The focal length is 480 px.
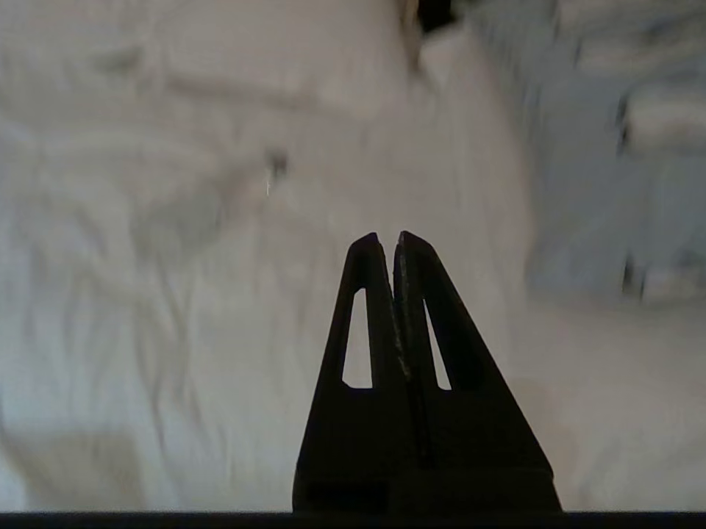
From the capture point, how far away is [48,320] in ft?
1.593

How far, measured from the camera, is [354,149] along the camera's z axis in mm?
716

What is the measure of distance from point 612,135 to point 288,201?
38.5cm

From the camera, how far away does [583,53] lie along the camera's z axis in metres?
0.468

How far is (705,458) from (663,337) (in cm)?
9.1

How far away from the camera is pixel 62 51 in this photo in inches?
33.58

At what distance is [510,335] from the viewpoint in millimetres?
448

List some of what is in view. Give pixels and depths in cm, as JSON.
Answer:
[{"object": "penguin pillow", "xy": [658, 153], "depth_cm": 36.5}]

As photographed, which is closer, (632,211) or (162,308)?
(632,211)

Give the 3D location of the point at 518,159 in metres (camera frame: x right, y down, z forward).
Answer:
(0.197, -0.124, 0.555)

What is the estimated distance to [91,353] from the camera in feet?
1.529

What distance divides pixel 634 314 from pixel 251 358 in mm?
348

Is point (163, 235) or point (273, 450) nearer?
point (273, 450)

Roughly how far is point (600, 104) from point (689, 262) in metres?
0.162

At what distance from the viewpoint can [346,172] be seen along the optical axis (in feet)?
2.212

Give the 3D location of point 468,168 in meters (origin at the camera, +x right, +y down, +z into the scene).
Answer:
(0.161, -0.132, 0.649)

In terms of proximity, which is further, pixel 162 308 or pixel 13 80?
pixel 13 80

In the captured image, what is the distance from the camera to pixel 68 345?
47.0cm
